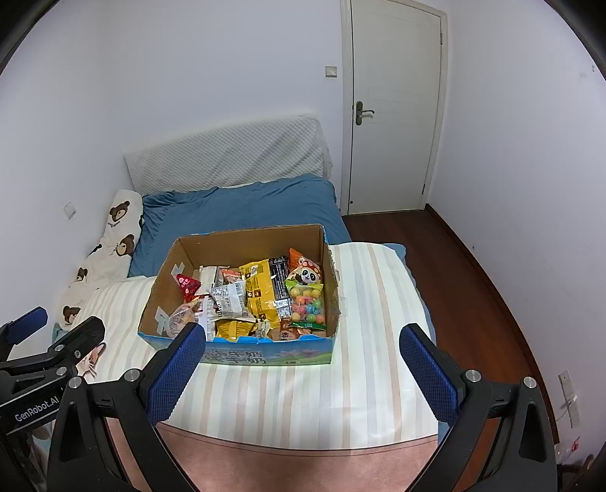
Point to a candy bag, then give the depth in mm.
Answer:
(x=309, y=305), 454 mm
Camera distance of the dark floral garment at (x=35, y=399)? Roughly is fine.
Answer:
not in the image
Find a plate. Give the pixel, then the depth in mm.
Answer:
not in view
